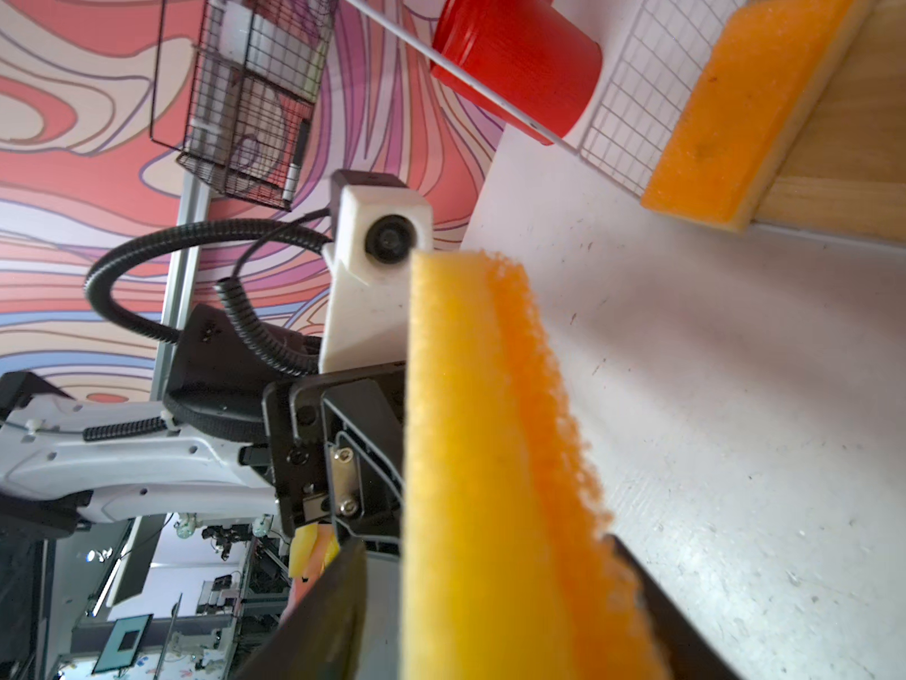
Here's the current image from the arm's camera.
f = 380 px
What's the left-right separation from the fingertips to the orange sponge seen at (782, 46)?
Right 6.6 in
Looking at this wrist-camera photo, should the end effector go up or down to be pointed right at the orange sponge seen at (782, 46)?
Up
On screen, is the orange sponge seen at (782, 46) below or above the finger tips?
Above
